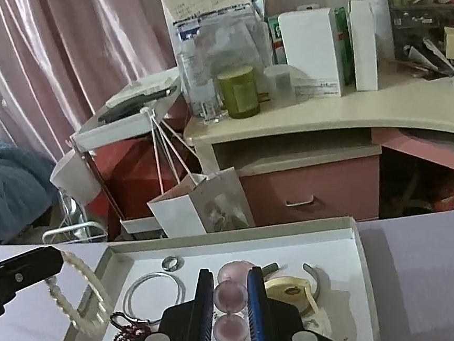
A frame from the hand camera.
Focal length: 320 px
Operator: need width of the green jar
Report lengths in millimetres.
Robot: 72
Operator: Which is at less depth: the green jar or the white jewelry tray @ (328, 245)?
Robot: white jewelry tray
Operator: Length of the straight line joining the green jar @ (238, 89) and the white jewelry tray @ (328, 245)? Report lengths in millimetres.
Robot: 409
